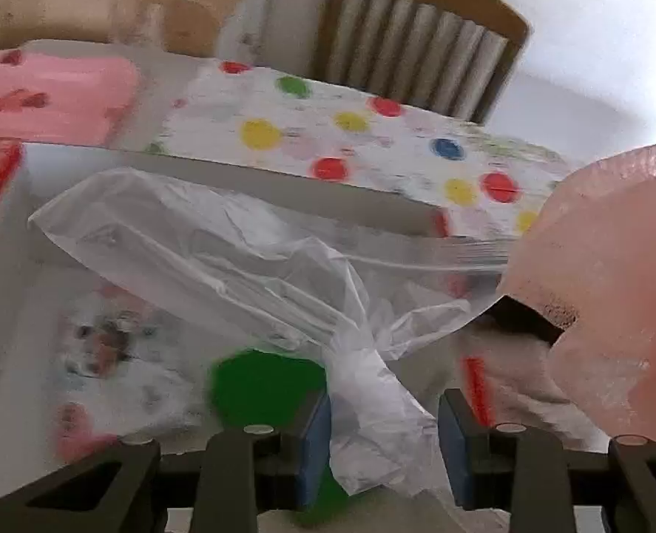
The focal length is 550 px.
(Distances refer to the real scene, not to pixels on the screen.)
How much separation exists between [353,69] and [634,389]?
1.202 meters

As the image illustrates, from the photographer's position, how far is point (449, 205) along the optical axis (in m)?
0.530

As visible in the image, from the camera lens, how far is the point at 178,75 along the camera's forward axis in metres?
0.578

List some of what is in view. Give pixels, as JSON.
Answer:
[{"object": "clear bag", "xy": [271, 259]}]

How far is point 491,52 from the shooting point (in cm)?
113.4

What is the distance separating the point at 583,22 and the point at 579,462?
1338mm

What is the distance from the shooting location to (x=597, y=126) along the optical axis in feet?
4.370

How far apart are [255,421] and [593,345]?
0.195m

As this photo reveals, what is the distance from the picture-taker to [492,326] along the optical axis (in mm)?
397

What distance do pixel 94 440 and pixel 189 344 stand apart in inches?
3.97

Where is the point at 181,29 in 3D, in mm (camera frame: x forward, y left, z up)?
(610, 181, 283)

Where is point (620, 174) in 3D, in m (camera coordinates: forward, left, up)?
(0.146, -0.086, 0.028)

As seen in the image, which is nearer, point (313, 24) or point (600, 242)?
point (600, 242)

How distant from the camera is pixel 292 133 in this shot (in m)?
0.552

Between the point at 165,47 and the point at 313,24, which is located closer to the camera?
the point at 165,47

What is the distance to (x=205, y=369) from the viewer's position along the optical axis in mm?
340

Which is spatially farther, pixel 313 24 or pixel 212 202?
pixel 313 24

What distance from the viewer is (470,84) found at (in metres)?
1.196
